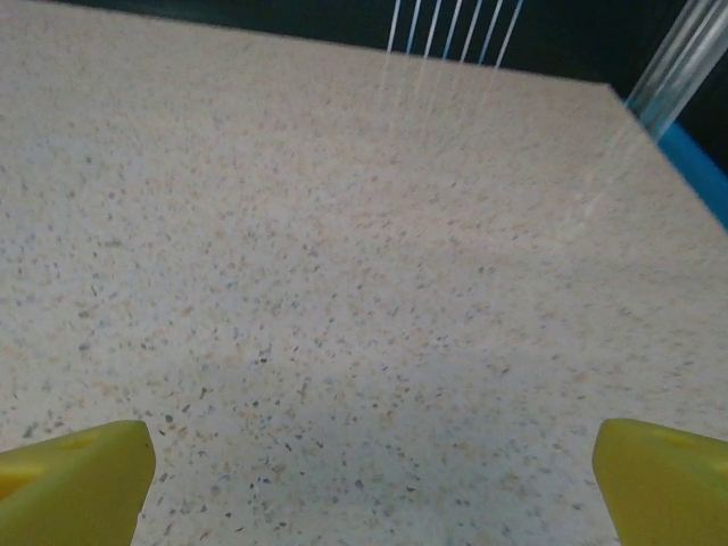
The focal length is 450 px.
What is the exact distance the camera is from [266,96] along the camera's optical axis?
0.342m

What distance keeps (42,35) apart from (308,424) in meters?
0.381

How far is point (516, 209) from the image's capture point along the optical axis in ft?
0.973

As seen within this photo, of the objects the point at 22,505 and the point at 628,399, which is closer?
the point at 22,505

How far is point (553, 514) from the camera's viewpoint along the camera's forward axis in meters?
0.172

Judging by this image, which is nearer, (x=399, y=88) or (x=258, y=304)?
(x=258, y=304)

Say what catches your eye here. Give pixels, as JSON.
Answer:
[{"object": "dark back wall", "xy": [284, 14]}]

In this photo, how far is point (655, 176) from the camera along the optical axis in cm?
35.6

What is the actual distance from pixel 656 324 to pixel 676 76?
322 mm

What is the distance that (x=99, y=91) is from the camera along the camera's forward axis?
1.018 feet

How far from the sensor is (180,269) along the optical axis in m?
0.221

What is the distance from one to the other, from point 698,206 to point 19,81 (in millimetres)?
500

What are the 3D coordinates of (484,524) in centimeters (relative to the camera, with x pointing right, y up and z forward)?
(4.4, -9.3, 16.5)

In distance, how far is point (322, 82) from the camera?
369 millimetres

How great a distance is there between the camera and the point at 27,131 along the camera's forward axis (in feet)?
0.888

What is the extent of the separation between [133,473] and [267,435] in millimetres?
90

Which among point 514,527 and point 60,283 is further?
point 60,283

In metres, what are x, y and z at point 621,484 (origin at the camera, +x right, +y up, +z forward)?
(0.049, -0.040, 0.085)
